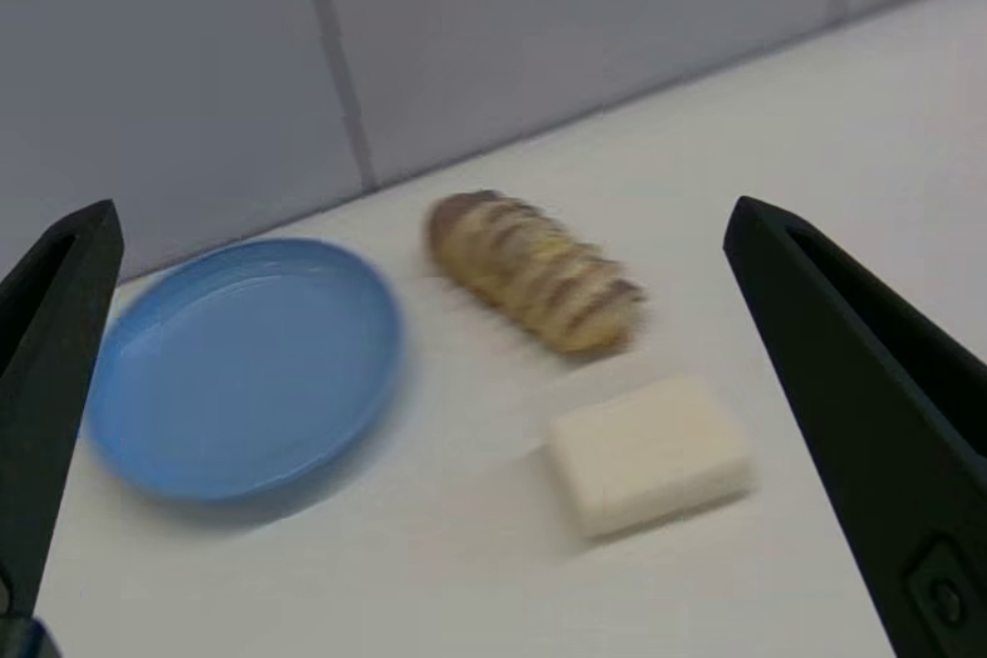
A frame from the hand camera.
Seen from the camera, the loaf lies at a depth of 47.0 centimetres.
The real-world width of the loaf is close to 6.5 centimetres.
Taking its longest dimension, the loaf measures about 15.2 centimetres.
